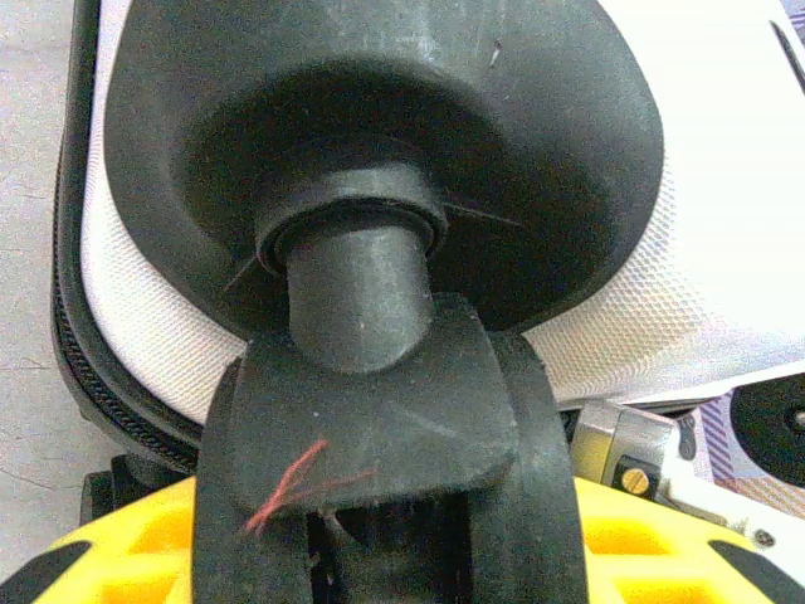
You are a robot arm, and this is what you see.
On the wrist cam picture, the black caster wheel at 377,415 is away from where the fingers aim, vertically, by 36 mm up.
